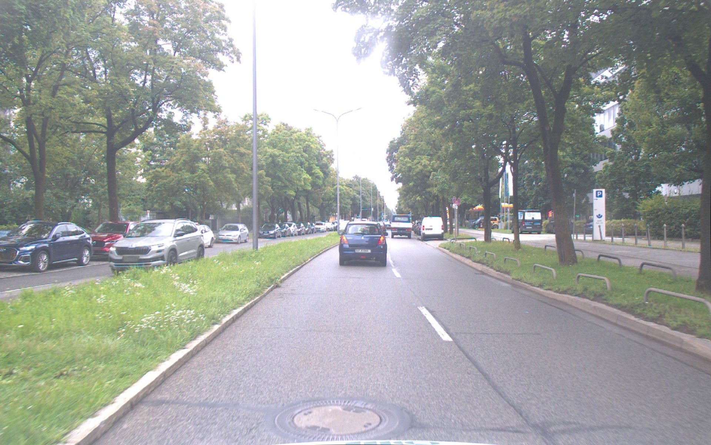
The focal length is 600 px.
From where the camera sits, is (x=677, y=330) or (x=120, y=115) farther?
(x=120, y=115)

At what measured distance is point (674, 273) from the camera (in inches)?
522

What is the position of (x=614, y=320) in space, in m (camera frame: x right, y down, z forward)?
(4.06, 1.55, 9.58)

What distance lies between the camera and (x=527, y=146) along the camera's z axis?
26.8m

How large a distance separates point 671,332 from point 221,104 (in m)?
29.4

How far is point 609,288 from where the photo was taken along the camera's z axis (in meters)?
11.2

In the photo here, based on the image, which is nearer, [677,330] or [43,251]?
[677,330]

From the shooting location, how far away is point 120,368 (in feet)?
18.3

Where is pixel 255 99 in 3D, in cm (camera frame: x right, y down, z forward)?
(-341, -368, 1932)

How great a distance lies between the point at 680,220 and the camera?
33.8m

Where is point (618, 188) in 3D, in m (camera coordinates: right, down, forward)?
(20.54, -2.29, 47.69)

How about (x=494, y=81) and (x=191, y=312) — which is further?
(x=494, y=81)

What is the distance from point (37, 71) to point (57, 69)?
1.80 meters

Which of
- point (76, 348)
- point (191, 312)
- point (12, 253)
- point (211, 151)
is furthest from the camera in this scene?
point (211, 151)

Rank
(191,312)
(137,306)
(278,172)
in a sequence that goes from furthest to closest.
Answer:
(278,172)
(137,306)
(191,312)

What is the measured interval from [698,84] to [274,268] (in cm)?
956

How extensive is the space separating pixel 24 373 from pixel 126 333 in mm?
1348

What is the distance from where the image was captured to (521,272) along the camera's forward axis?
1621cm

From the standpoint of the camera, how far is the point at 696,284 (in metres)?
10.2

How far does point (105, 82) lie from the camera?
30.0 m

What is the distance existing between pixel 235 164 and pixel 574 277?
3708cm

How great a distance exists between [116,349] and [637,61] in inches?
365

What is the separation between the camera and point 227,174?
45.4m
